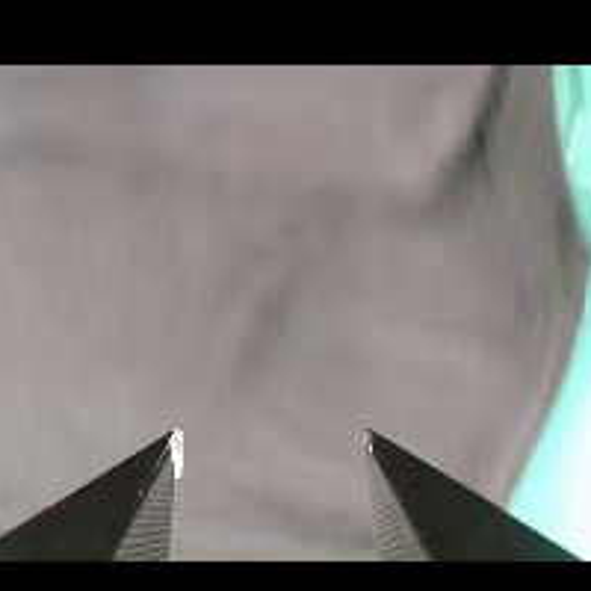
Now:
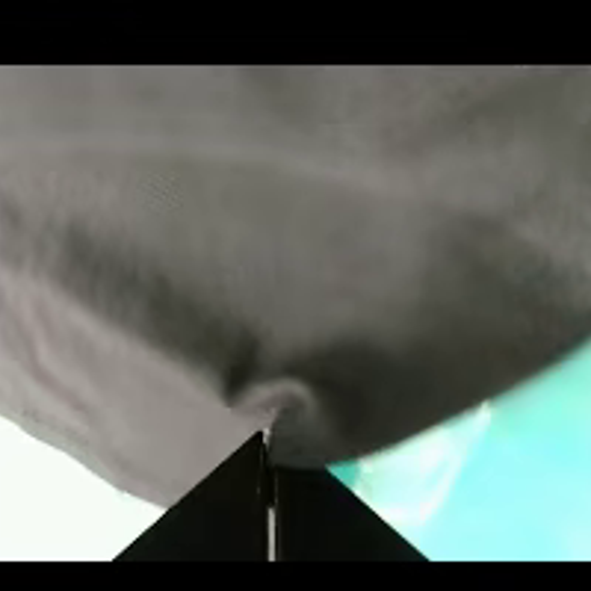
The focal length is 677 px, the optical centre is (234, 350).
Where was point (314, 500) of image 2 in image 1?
on the gripper
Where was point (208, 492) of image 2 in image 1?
on the gripper
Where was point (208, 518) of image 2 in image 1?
on the gripper
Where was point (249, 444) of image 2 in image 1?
on the gripper
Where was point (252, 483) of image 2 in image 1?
on the gripper
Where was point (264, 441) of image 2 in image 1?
on the gripper
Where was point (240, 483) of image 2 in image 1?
on the gripper
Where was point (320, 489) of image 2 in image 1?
on the gripper
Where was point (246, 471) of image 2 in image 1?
on the gripper
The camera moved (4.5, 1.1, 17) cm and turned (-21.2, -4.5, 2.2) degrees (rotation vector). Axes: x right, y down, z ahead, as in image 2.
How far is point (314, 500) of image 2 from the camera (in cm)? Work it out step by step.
Match in image 1: it moves with the camera, so can't triangulate
Estimated depth ≈ 12.6 cm
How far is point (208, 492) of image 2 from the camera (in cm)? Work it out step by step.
Match in image 1: it moves with the camera, so can't triangulate
Estimated depth ≈ 13.0 cm
